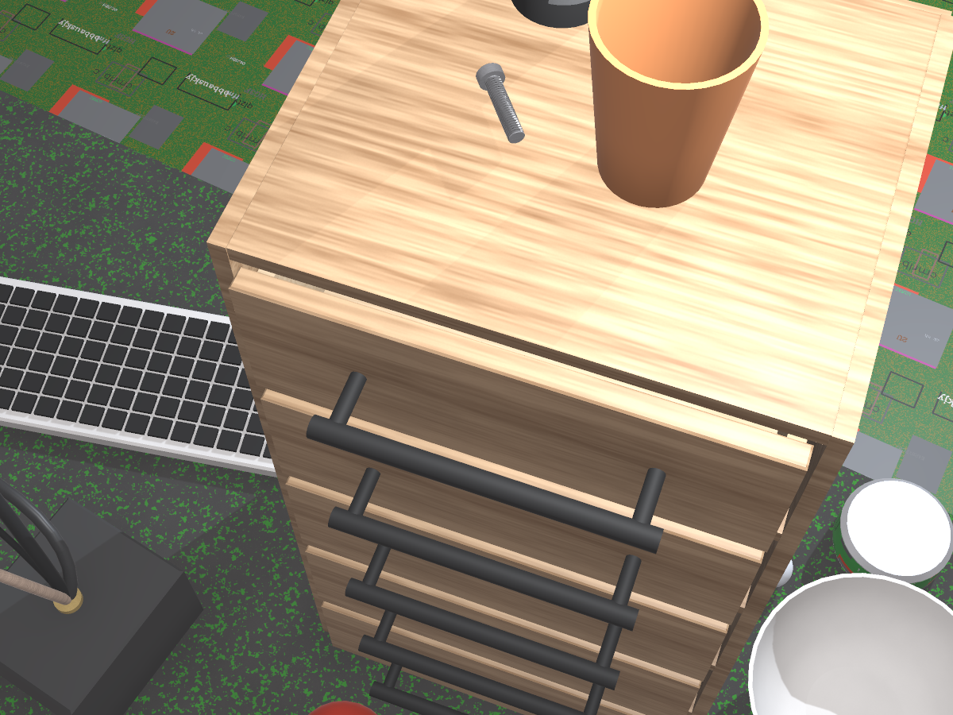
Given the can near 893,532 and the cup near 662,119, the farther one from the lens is the can.
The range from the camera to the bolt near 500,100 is 61 cm.
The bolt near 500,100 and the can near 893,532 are 57 cm apart.
